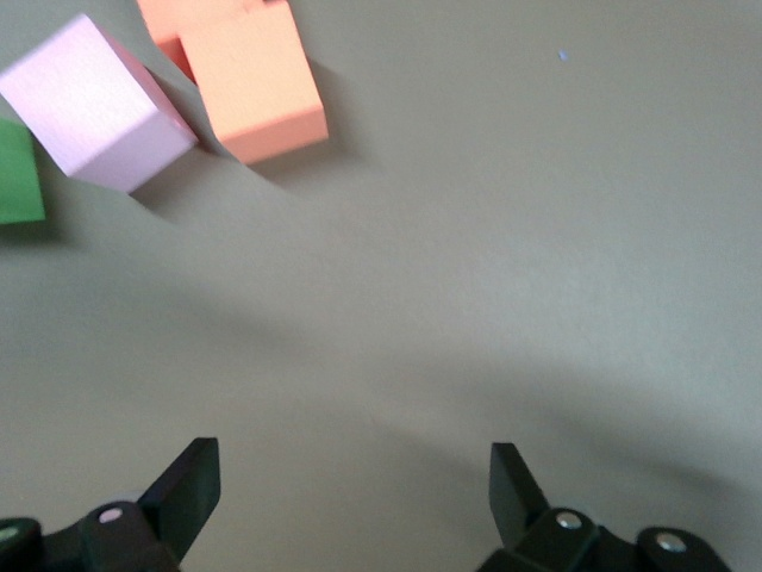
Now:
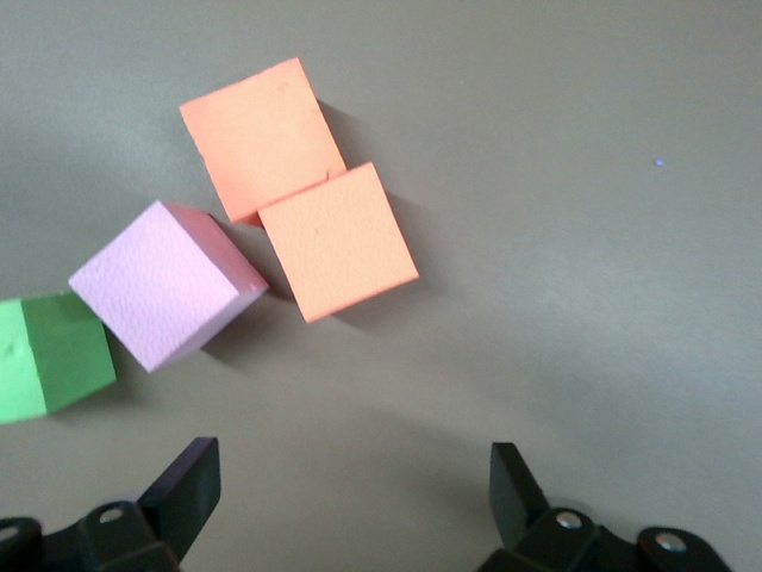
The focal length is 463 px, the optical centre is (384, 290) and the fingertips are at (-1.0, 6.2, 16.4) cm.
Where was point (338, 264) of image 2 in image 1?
[250, 90]
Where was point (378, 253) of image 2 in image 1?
[287, 83]
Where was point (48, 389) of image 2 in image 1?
out of view
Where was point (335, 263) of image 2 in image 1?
[247, 90]
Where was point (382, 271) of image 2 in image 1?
[290, 99]
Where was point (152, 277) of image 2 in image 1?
[76, 86]
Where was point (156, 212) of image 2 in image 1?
[84, 26]
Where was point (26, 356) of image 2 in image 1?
out of view
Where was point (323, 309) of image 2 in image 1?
[234, 129]
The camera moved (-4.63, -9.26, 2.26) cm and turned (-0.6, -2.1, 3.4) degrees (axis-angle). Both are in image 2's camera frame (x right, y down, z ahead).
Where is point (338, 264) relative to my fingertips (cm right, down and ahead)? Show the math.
Same point in image 1: (250, 90)
Lens distortion: small
Corrected for the turn = (250, 90) rotated by (0.6, 2.1, -3.4) degrees = (256, 94)
Disparity in y = 94 − 264 = -170 px
Pixels from centre = 94 − 290 = -196 px
Depth = (focal length × move down − pixels from centre × move ahead) ÷ disparity = (463 × (-9.26) − (-196) × 2.26) ÷ (-170) = (-4287.38 − (-442.96)) ÷ (-170) = -3844.42 ÷ (-170) = 22.6 cm
Right of the camera = (x − centre x) × depth ÷ focal length = (338 − 384) × 22.6 ÷ 463 = -2.2 cm
Down from the camera = (y − centre y) × depth ÷ focal length = (264 − 290) × 22.6 ÷ 463 = -1.3 cm
Offset = (right, down, depth) − fingertips = (-2.2, -1.3, 22.6) − (-1.0, 6.2, 16.4) = (-1.2, -7.5, 6.2) cm
Between the fingers? no
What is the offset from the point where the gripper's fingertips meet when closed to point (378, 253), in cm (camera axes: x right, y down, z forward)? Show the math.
Same point in image 1: (287, 83)
Lens distortion: small
Corrected for the turn = (287, 83) rotated by (0.6, 2.1, -3.4) degrees = (292, 84)
Disparity in y = 84 − 253 = -169 px
Pixels from centre = 84 − 290 = -206 px
Depth = (focal length × move down − pixels from centre × move ahead) ÷ disparity = (463 × (-9.26) − (-206) × 2.26) ÷ (-169) = (-4287.38 − (-465.56)) ÷ (-169) = -3821.82 ÷ (-169) = 22.6 cm
Right of the camera = (x − centre x) × depth ÷ focal length = (378 − 384) × 22.6 ÷ 463 = -0.3 cm
Down from the camera = (y − centre y) × depth ÷ focal length = (253 − 290) × 22.6 ÷ 463 = -1.8 cm
Offset = (right, down, depth) − fingertips = (-0.3, -1.8, 22.6) − (-1.0, 6.2, 16.4) = (0.7, -8.0, 6.2) cm
Between the fingers? no
